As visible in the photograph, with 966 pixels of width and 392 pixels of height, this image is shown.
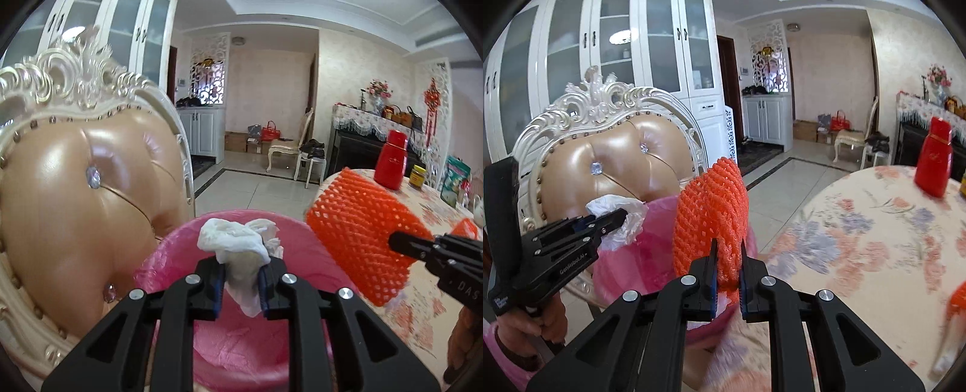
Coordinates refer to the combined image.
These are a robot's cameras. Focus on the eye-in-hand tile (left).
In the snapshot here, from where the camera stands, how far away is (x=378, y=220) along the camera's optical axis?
127mm

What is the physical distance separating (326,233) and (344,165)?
238.9 cm

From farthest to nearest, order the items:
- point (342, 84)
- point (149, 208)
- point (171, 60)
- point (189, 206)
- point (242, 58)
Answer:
1. point (242, 58)
2. point (171, 60)
3. point (342, 84)
4. point (189, 206)
5. point (149, 208)

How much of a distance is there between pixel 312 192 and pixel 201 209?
1.480 meters

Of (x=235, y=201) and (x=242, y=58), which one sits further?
(x=242, y=58)

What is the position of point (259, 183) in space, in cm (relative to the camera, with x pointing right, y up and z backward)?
(24.7, 20.6, -254.6)

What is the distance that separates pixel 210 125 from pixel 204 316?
3139 millimetres

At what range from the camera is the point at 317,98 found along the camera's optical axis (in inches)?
88.92

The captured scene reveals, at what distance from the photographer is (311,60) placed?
2880mm

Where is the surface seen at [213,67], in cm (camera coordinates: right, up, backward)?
(-48.3, 233.1, -267.7)

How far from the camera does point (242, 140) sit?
3.890m

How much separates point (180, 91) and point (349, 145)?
287.1cm

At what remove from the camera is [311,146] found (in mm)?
2377

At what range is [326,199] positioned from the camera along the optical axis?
0.160 m

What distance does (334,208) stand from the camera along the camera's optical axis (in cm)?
15.3

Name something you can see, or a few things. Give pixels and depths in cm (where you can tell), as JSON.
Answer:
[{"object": "net", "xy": [356, 232]}, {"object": "crumpled white tissue", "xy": [238, 241], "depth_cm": 9.1}, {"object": "jar", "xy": [418, 176]}, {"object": "open pink-lined trash bin", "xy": [242, 356]}]

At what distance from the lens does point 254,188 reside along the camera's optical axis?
237.9cm

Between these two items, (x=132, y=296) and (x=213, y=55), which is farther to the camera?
(x=213, y=55)
